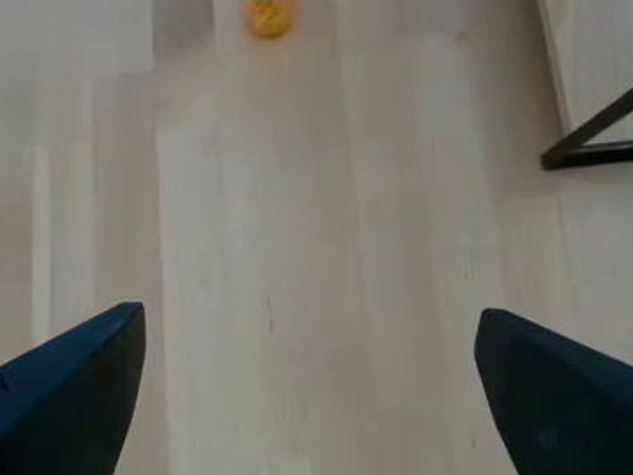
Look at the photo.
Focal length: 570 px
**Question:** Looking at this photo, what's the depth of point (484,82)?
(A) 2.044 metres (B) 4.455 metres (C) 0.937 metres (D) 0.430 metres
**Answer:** D

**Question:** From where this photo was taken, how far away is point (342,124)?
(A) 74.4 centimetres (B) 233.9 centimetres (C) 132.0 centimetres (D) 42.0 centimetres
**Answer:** D

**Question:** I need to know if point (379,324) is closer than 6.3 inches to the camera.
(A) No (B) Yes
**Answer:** A

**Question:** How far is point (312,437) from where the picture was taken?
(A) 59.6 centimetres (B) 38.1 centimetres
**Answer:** B

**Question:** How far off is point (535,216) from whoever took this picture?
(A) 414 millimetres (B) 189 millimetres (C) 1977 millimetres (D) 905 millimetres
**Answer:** A

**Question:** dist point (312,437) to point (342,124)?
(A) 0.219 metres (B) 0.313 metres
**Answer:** A

